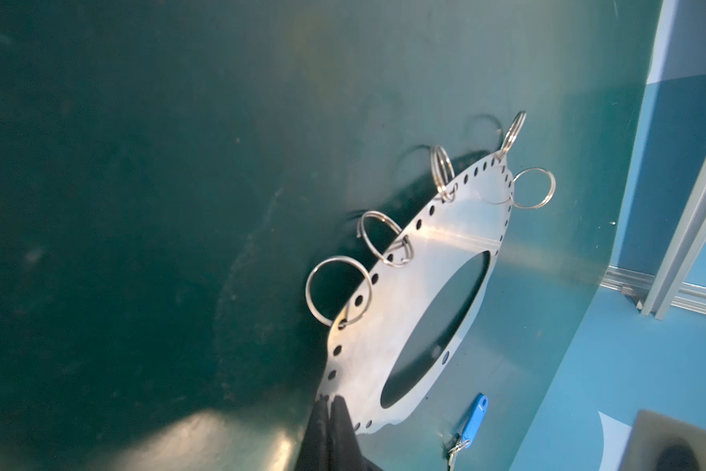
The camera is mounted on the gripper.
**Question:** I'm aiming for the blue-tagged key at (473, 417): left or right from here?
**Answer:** Right

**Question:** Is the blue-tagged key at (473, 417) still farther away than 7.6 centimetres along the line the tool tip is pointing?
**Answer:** Yes

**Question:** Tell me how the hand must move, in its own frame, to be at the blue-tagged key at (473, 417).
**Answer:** Right: 13.7 centimetres; down: 14.5 centimetres; forward: 9.7 centimetres

